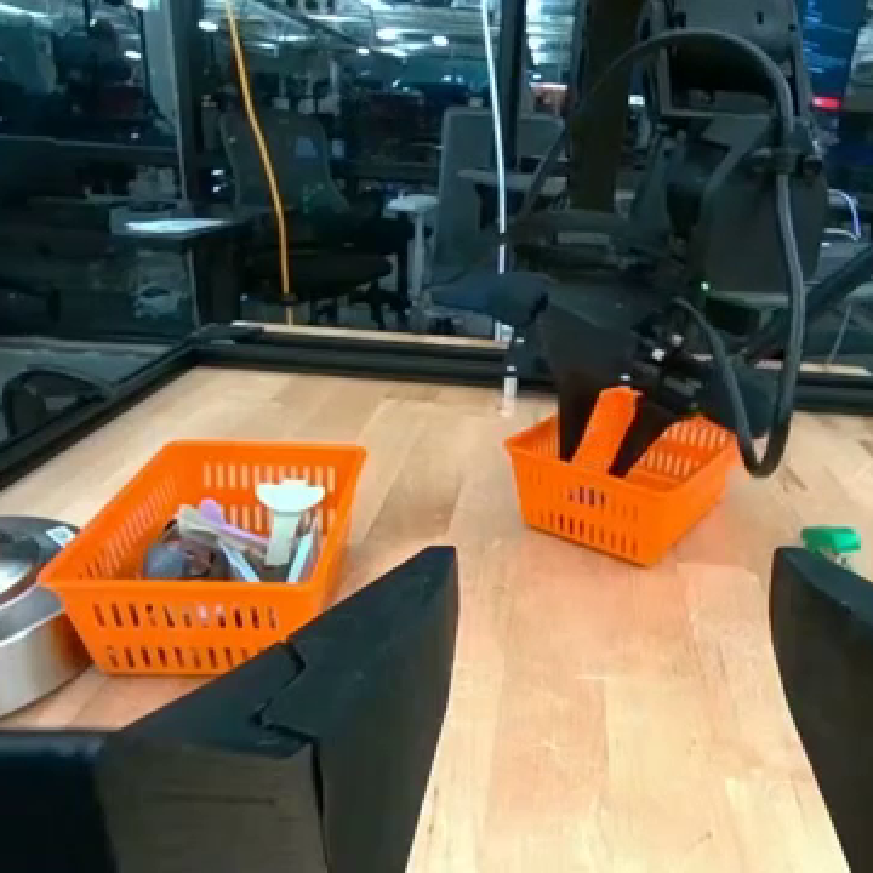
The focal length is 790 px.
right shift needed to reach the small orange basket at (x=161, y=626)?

No

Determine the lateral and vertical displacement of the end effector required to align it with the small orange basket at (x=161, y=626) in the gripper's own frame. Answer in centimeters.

left 17.1, then down 13.1

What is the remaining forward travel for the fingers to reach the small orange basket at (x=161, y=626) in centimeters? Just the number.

18.8

